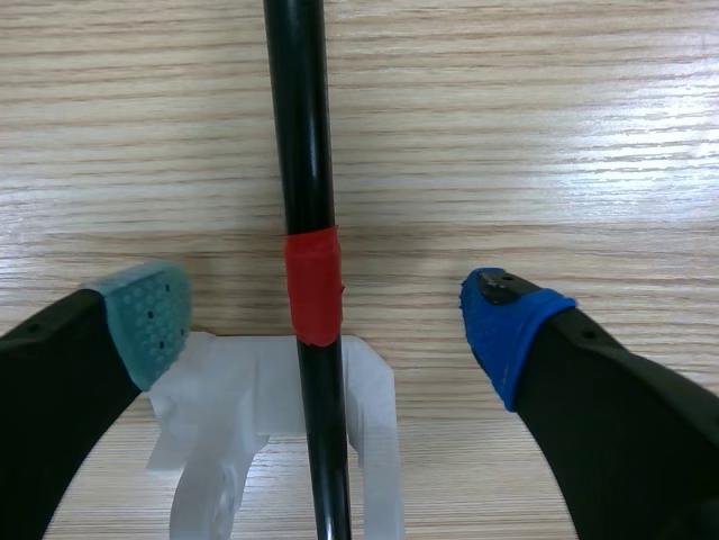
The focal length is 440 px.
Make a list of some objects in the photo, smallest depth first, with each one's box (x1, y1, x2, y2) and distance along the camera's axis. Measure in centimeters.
1. black rod: [264, 0, 351, 540], 8.9 cm
2. white plastic holder: [147, 332, 404, 540], 13.6 cm

